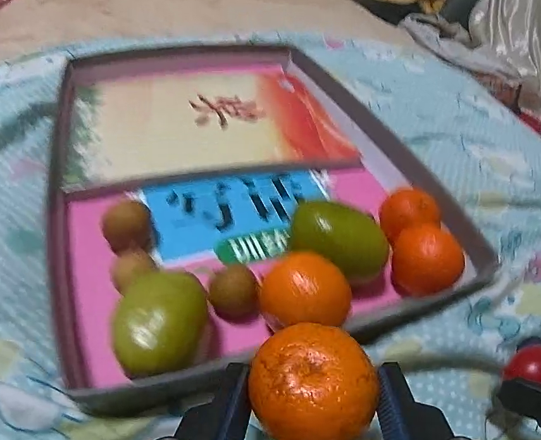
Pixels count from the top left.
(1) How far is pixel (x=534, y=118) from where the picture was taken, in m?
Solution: ~1.276 m
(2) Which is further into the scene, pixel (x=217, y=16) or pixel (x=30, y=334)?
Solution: Pixel (x=217, y=16)
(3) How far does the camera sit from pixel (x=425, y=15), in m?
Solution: ~1.470 m
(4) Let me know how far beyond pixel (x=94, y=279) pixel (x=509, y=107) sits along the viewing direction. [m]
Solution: ~1.095 m
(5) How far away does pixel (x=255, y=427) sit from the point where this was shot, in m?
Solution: ~0.141 m
